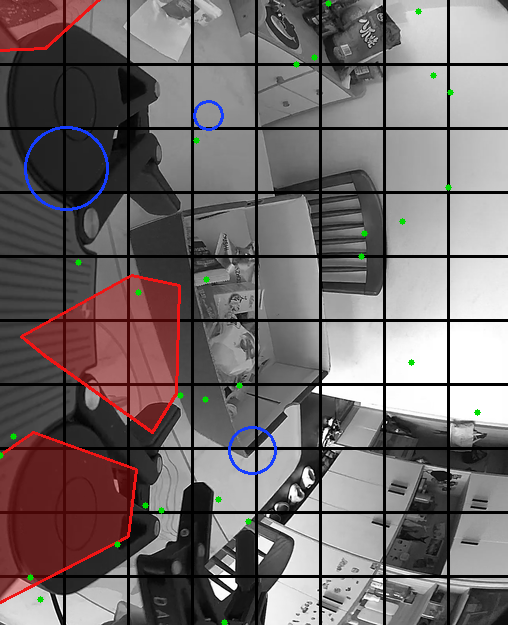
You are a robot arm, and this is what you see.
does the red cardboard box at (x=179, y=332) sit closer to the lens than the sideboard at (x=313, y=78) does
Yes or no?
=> yes
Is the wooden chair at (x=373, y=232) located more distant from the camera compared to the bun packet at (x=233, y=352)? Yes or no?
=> yes
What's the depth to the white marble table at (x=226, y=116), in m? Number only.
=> 0.397
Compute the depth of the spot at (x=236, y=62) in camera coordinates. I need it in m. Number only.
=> 0.400
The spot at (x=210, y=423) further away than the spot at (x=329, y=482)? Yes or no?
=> no
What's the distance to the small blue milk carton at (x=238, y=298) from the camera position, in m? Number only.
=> 0.360
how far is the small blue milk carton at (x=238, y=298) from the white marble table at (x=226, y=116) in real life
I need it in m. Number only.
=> 0.299
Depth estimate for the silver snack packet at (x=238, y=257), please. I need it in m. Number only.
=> 0.392
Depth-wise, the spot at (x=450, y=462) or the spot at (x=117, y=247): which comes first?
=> spot at (x=117, y=247)
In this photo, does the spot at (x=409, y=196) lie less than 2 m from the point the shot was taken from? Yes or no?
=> yes
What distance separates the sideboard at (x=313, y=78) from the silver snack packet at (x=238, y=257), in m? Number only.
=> 0.697
